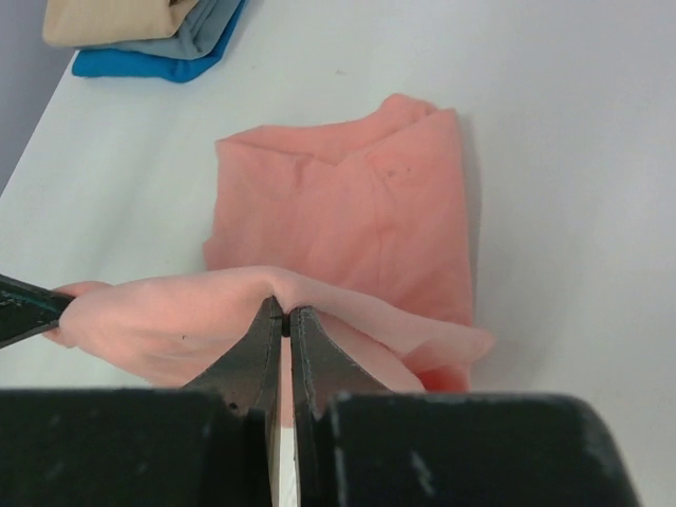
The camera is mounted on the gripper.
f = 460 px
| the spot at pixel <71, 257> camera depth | 50 cm. |
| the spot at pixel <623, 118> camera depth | 34 cm. |
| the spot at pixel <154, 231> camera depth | 47 cm. |
